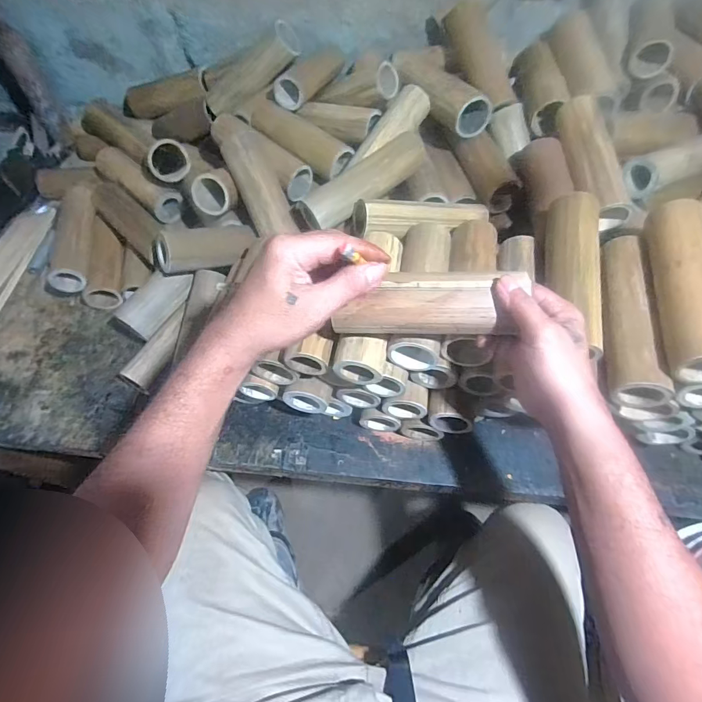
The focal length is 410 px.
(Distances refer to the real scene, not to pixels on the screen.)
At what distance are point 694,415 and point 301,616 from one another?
19.51 inches

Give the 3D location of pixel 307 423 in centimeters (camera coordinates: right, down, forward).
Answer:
(-6.2, 10.2, 58.0)

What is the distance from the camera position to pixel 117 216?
0.682 metres

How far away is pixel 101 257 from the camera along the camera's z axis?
65.6 cm

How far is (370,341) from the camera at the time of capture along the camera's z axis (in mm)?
426

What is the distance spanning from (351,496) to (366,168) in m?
0.765

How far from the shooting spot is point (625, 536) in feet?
0.967

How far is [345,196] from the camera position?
0.536m

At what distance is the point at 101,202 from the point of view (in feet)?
2.200

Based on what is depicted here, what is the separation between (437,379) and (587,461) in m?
0.201

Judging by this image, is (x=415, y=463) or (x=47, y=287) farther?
(x=47, y=287)

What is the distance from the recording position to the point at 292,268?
28.6 cm

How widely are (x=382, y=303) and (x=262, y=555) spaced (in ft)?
1.265

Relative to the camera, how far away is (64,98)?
88.7 centimetres

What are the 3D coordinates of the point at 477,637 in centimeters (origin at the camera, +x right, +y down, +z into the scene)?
(14.4, 32.5, 46.8)

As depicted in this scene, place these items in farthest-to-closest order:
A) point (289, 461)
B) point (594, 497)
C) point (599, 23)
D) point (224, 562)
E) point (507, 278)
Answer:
point (599, 23), point (289, 461), point (224, 562), point (507, 278), point (594, 497)

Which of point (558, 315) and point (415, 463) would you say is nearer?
point (558, 315)

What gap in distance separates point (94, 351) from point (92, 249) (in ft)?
0.530

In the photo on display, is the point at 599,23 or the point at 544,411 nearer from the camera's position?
the point at 544,411

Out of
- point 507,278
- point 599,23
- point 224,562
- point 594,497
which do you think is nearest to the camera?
point 594,497

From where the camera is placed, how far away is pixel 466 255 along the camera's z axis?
0.474 meters

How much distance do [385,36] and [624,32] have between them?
0.358 meters

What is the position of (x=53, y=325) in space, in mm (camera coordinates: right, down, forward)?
(-471, -40, 652)
